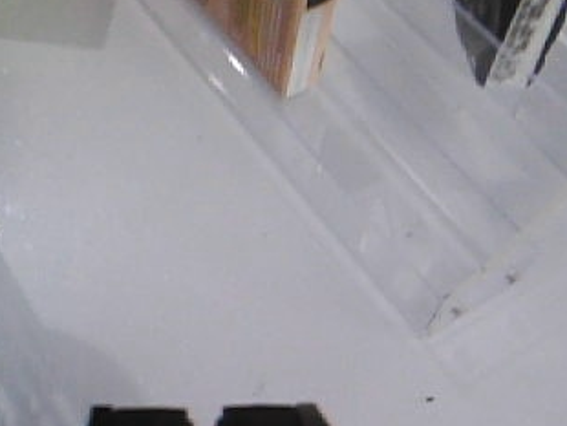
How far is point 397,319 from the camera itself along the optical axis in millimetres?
404

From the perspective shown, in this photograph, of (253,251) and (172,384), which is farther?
(253,251)

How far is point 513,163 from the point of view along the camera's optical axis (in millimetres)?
460

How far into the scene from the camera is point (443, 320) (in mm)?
403

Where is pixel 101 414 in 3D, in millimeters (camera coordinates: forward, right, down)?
(111, -23, 25)

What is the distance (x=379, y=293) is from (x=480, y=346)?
0.048 m

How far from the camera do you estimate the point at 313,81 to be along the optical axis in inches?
18.31

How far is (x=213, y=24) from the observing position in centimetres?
48.6

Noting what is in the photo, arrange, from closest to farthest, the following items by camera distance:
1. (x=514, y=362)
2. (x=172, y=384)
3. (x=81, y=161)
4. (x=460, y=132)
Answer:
(x=172, y=384), (x=514, y=362), (x=81, y=161), (x=460, y=132)

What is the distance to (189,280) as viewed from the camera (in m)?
0.403

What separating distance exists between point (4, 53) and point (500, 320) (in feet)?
0.916

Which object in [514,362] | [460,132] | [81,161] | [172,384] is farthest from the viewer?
[460,132]

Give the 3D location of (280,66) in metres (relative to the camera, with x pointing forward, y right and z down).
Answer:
(0.444, -0.002, -0.071)

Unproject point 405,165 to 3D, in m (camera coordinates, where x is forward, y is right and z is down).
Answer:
(0.451, 0.059, -0.023)

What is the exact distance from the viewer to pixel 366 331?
399mm

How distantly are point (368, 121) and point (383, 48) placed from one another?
0.052m

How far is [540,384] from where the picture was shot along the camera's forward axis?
0.395 meters

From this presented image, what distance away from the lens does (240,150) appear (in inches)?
17.52

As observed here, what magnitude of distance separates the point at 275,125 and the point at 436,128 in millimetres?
81

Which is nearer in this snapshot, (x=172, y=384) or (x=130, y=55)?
(x=172, y=384)

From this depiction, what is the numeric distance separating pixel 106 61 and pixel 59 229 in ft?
0.348

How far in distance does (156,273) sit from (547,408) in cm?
17.5
